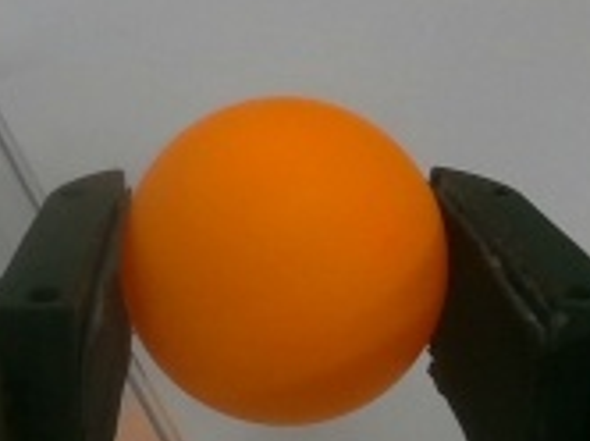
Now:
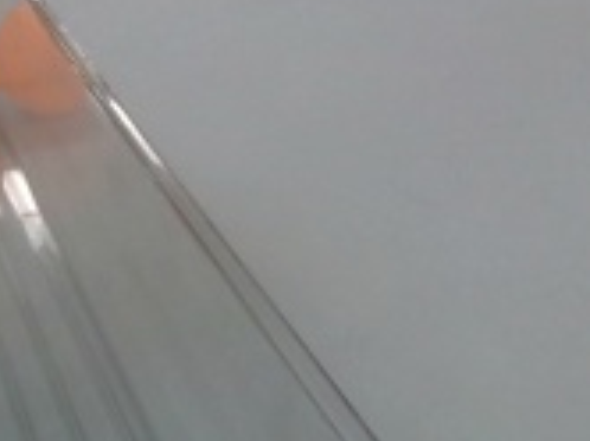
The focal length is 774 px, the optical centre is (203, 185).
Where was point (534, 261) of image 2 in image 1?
hidden
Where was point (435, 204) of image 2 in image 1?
hidden
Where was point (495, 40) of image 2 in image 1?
out of view
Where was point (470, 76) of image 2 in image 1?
[464, 56]
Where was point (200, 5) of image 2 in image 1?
out of view
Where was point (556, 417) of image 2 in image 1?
out of view
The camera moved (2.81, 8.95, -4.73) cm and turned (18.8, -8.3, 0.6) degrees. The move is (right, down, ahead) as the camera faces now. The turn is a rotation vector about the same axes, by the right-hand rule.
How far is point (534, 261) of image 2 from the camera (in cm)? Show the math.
Match in image 1: hidden, so can't triangulate
Depth by eye ≈ 23.3 cm
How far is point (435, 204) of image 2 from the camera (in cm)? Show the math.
Match in image 1: hidden, so can't triangulate
Depth by eye ≈ 25.4 cm
